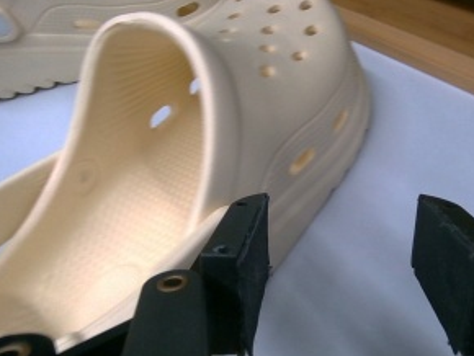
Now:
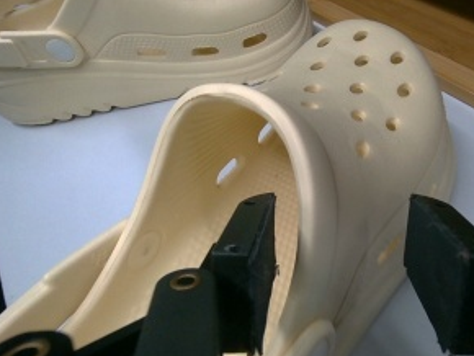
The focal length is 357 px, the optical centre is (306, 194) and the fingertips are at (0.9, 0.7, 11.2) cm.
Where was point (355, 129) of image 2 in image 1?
[261, 58]
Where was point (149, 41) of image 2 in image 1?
[84, 13]
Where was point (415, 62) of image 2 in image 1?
[323, 9]
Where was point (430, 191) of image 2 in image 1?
[341, 117]
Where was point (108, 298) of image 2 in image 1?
[49, 218]
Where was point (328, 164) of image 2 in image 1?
[231, 81]
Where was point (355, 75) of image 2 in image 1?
[267, 21]
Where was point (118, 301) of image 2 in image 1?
[59, 222]
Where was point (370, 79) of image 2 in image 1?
[280, 22]
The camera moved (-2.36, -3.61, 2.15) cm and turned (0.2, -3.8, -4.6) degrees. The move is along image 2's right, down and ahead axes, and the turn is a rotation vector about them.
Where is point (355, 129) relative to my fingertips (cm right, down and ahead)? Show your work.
In image 1: (261, 58)
Lens distortion: small
Corrected for the turn = (261, 58) rotated by (-0.2, 3.8, 4.6) degrees = (296, 58)
Parallax in y = 58 - 129 = -71 px
Pixels from centre = 58 - 194 = -136 px
Depth = (focal length × move down - pixels from centre × move ahead) / parallax = (357 × (-3.61) - (-136) × 2.15) / (-71) = (-1288.77 - (-292.4)) / (-71) = -996.37 / (-71) = 14.0 cm
Right of the camera = (x - centre x) × depth / focal length = (355 - 306) × 14.0 / 357 = 1.9 cm
Down from the camera = (y - centre y) × depth / focal length = (129 - 194) × 14.0 / 357 = -2.5 cm
Offset = (right, down, depth) - fingertips = (1.9, -2.5, 14.0) - (0.9, 0.7, 11.2) = (1.0, -3.2, 2.8) cm
Would closing now pinch that exact spot? no
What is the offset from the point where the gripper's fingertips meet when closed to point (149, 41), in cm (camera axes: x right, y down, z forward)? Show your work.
In image 1: (84, 13)
Lens distortion: small
Corrected for the turn = (84, 13) rotated by (-0.2, 3.8, 4.6) degrees = (130, 5)
Parallax in y = 5 - 41 = -36 px
Pixels from centre = 5 - 194 = -189 px
Depth = (focal length × move down - pixels from centre × move ahead) / parallax = (357 × (-3.61) - (-189) × 2.15) / (-36) = (-1288.77 - (-406.35)) / (-36) = -882.42 / (-36) = 24.5 cm
Right of the camera = (x - centre x) × depth / focal length = (149 - 306) × 24.5 / 357 = -10.8 cm
Down from the camera = (y - centre y) × depth / focal length = (41 - 194) × 24.5 / 357 = -10.5 cm
Offset = (right, down, depth) - fingertips = (-10.8, -10.5, 24.5) - (0.9, 0.7, 11.2) = (-11.7, -11.2, 13.3) cm
Would closing now pinch that exact spot? no
